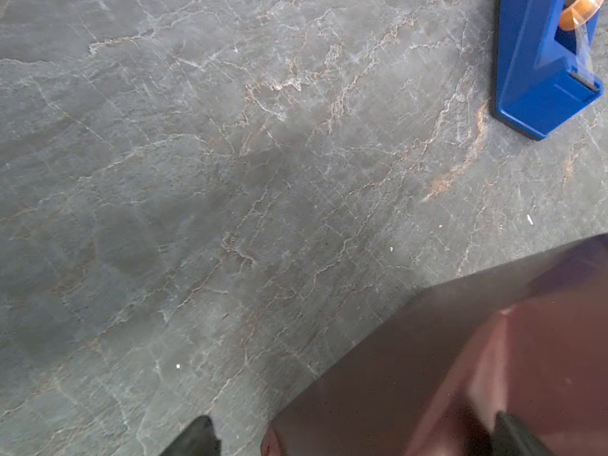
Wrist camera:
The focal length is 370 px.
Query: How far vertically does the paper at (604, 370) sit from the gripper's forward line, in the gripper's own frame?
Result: Up: 0.014 metres.
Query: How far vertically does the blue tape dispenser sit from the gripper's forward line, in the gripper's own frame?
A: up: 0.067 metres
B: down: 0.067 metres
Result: A
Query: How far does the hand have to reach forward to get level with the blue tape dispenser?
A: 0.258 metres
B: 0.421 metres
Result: A
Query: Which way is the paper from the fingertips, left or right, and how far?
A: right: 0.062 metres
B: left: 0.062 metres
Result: A
